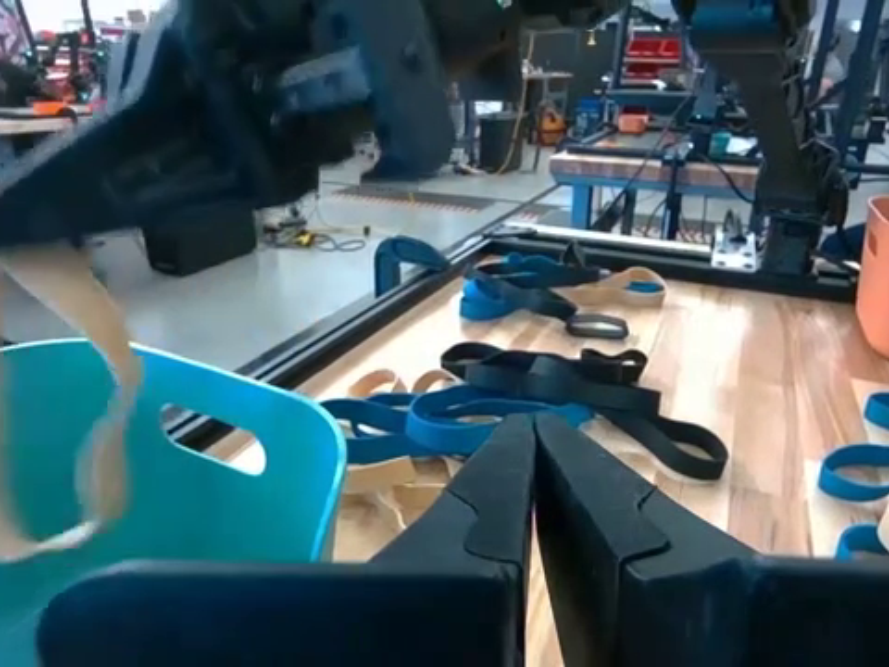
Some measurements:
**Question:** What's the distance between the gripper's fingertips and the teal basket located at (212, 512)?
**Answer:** 21.3 centimetres

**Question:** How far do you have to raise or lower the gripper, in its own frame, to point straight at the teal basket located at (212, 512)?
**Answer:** down by 10.9 centimetres

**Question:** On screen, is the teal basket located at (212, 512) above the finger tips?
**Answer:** no

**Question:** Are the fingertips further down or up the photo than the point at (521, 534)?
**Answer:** up

